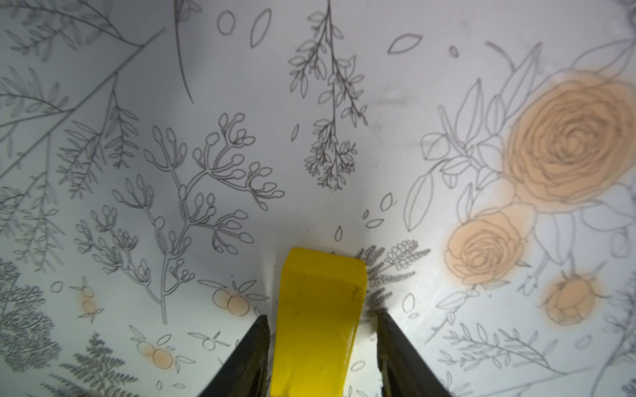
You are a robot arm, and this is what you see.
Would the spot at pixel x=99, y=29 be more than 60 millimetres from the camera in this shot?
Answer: yes
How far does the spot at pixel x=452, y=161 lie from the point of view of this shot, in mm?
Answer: roughly 77 millimetres
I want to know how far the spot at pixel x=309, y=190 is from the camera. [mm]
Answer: roughly 85 millimetres
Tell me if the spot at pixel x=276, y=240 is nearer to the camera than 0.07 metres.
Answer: no
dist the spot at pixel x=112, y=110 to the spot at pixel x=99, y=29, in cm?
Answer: roughly 2.5 centimetres
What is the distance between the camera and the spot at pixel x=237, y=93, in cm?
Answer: roughly 7.8 centimetres
